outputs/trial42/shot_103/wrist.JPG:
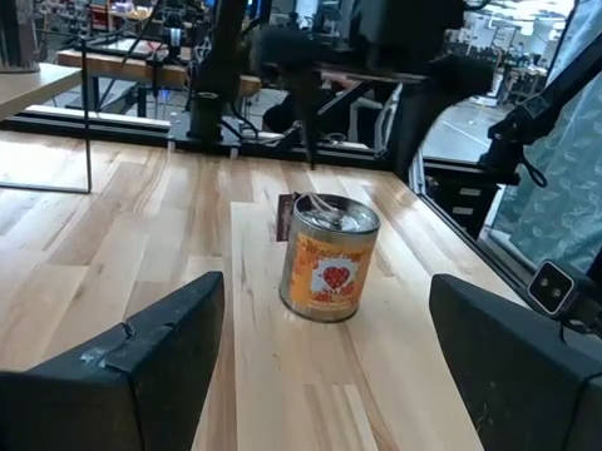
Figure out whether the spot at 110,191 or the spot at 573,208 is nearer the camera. spot at 110,191
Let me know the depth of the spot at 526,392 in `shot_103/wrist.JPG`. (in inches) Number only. 2.8
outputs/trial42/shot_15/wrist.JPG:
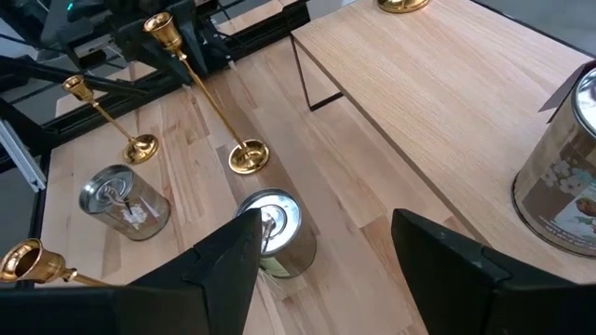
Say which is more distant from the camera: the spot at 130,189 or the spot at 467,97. spot at 130,189
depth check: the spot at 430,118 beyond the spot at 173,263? yes
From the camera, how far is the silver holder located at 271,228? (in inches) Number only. 12.2
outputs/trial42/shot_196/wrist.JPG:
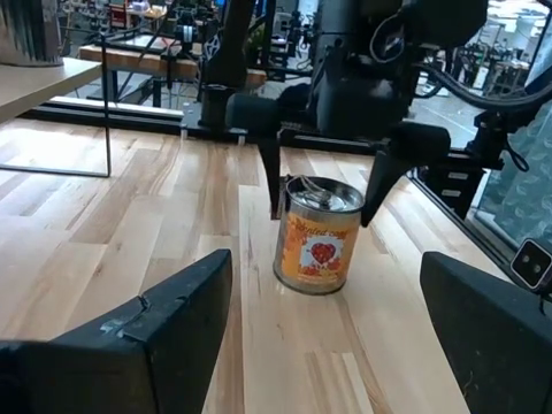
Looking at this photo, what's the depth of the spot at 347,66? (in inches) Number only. 10.8
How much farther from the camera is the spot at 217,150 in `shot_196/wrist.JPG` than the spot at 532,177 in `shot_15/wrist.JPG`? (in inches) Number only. 19.6
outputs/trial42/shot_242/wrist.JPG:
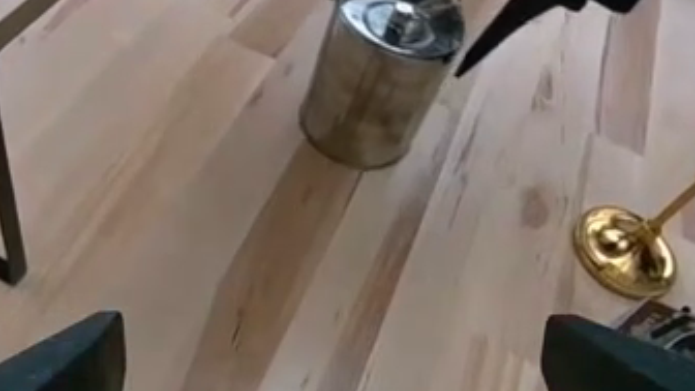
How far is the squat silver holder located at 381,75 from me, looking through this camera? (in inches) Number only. 14.9
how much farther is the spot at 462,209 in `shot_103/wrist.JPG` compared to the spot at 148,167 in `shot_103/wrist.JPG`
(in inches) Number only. 9.5
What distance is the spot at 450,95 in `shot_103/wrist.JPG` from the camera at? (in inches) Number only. 12.5
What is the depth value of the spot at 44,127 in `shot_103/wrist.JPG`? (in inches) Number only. 26.8
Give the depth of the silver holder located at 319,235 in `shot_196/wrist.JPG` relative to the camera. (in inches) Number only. 13.1
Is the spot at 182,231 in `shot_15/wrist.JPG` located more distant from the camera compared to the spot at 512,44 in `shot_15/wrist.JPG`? yes
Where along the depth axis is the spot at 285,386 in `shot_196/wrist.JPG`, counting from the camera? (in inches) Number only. 10.4
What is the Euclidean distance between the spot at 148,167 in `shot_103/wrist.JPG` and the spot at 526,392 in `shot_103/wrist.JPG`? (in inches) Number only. 24.8
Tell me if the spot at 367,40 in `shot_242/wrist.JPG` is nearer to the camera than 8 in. no
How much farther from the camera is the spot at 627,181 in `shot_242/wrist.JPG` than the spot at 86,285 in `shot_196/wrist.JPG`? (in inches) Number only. 6.6
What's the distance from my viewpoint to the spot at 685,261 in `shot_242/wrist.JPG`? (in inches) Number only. 18.2
